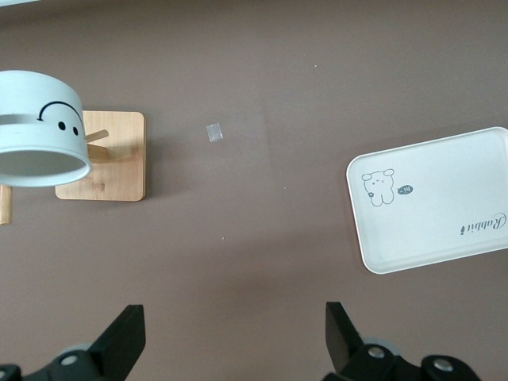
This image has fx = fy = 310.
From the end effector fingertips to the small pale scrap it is 42.9 centimeters.
